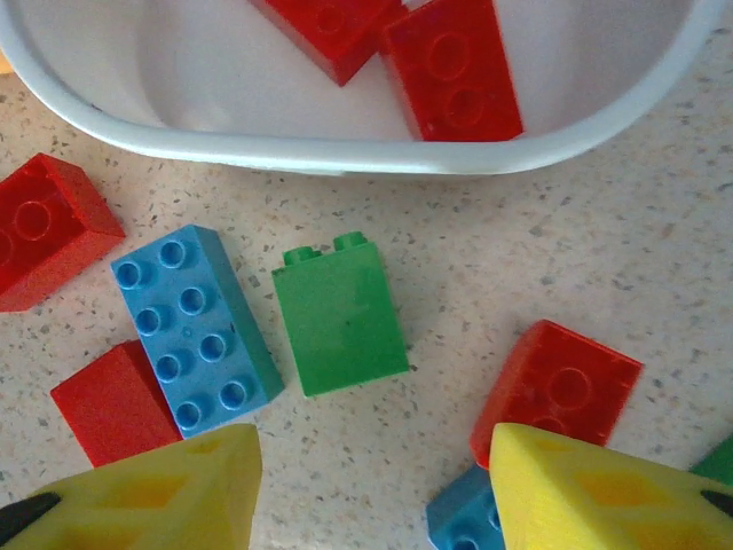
<question>If you stuck a marker halfway between the green brick @ (341, 315) and the blue brick @ (195, 327), which side of the marker would the green brick @ (341, 315) be on, left or right?</question>
<answer>Right</answer>
<question>Sliding the blue brick @ (195, 327) straight sideways in the image until it meets the green brick @ (341, 315), which direction would it travel: right or left?</question>
<answer>Right</answer>
